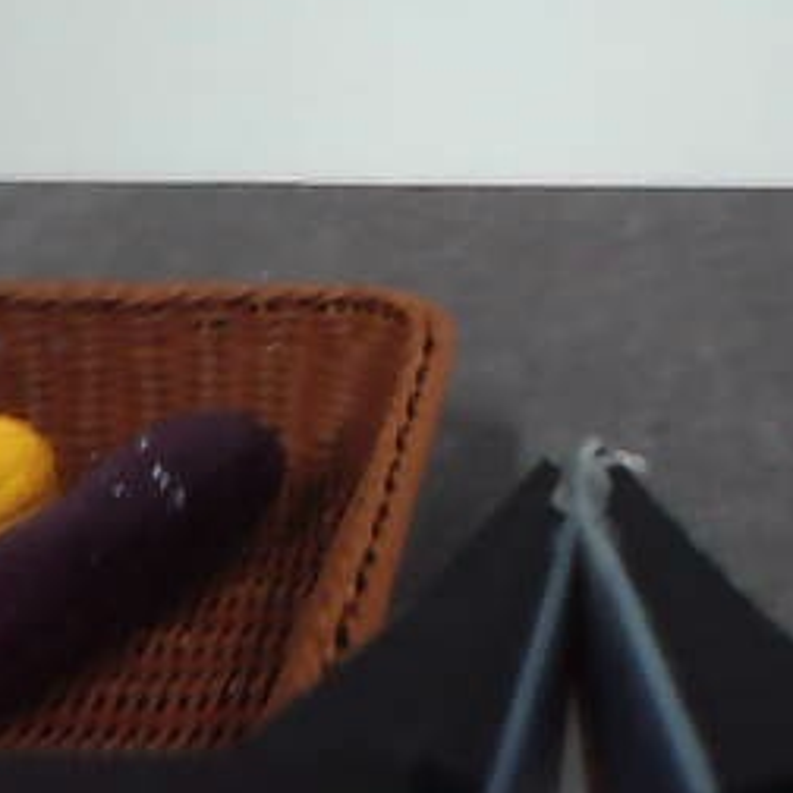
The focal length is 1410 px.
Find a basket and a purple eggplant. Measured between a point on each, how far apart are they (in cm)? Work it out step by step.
Basket: at (341, 369), depth ~ 46.3 cm
Purple eggplant: at (174, 501), depth ~ 37.5 cm
Gap across the image ~ 3.8 cm
Depth gap = 46.3 - 37.5 = 8.8 cm
Straight-line distance = sqrt(gap across the image**2 + depth gap**2) = sqrt(3.8**2 + 8.8**2) = 9.6 cm
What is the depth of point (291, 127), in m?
0.759
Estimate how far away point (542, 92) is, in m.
0.753
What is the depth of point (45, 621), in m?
0.343
